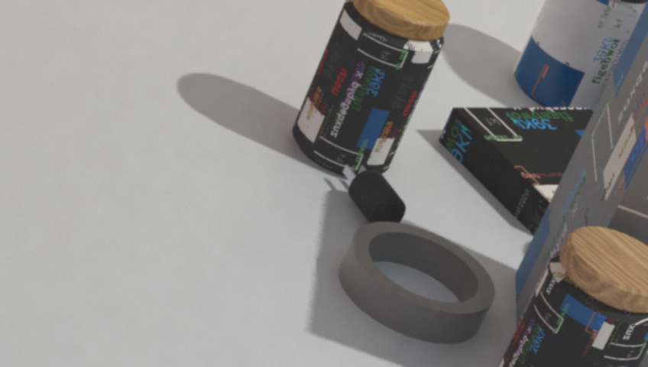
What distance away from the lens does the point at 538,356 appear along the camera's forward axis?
1.34 meters

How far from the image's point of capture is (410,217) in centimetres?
160.4

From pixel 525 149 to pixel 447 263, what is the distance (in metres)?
0.18

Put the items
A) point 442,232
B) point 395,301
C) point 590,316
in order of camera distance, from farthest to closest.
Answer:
point 442,232 → point 395,301 → point 590,316

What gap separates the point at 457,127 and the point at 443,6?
0.13 metres

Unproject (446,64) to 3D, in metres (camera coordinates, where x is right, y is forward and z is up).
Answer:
(0.097, 1.846, 0.094)

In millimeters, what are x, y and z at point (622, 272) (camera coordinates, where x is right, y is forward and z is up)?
(168, 1321, -50)

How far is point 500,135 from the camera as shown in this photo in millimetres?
1695

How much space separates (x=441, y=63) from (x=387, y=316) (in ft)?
1.39

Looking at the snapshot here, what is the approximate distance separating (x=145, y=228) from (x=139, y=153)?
93 millimetres

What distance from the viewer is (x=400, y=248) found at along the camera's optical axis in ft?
5.04

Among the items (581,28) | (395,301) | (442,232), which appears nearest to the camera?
(395,301)

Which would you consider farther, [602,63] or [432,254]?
[602,63]

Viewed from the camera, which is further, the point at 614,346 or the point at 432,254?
the point at 432,254

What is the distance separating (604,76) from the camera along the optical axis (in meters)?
1.83

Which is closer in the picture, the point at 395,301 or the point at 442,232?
the point at 395,301

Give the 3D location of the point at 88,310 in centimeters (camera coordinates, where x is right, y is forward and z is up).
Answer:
(-13.7, 135.9, -7.4)

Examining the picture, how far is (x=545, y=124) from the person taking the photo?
68.56 inches

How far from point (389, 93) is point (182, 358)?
309 mm

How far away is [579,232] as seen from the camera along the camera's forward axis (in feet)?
4.41

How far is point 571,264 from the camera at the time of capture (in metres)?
1.32

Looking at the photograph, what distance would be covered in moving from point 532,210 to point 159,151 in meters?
0.28

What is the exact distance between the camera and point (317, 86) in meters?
1.61
